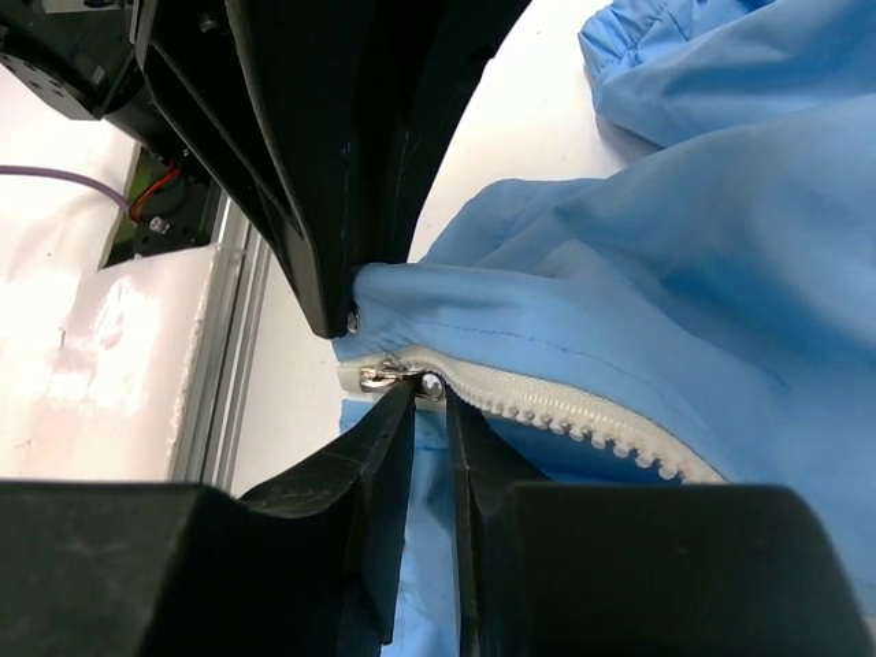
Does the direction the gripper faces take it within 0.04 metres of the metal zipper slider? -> yes
